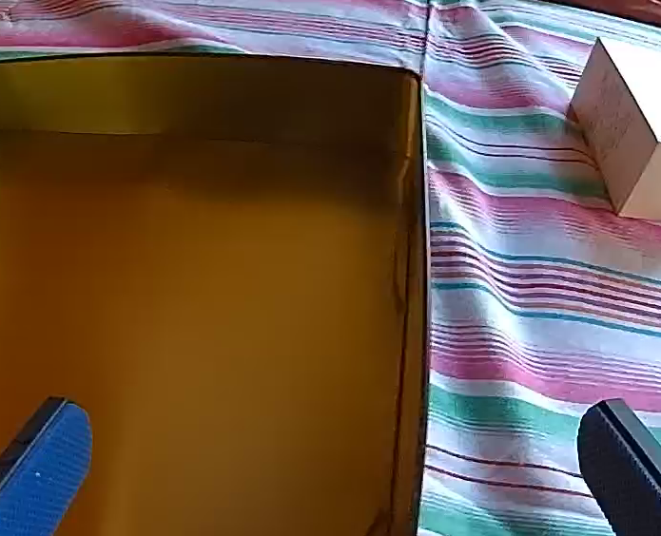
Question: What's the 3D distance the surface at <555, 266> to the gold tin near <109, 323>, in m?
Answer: 0.194 m.

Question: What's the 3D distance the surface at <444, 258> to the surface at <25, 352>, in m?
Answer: 0.182 m.

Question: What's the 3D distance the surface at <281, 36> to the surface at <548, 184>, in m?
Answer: 0.195 m.

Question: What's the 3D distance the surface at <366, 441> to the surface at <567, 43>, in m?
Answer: 0.319 m.

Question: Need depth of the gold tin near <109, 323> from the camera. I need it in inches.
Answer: 9.1 in.

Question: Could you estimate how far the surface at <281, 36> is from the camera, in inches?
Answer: 14.1 in.

